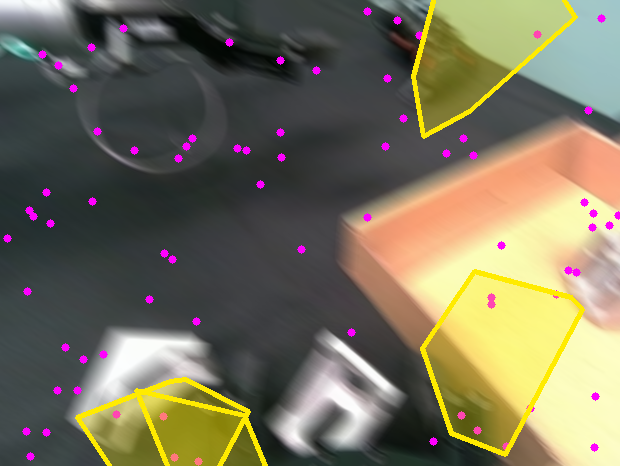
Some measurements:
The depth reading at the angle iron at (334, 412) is 7.0 inches.
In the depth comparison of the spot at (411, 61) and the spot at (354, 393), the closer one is the spot at (354, 393).
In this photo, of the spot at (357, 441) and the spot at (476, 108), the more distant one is the spot at (476, 108).
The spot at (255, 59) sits 9.2 inches from the camera.
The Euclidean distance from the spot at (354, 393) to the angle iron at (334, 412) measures 0.6 inches.
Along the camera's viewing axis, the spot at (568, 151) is 11.2 inches out.
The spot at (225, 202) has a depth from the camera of 10.8 inches.
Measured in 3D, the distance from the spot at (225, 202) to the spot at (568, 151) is 10.2 inches.
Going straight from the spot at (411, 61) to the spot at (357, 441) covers 15.1 inches.
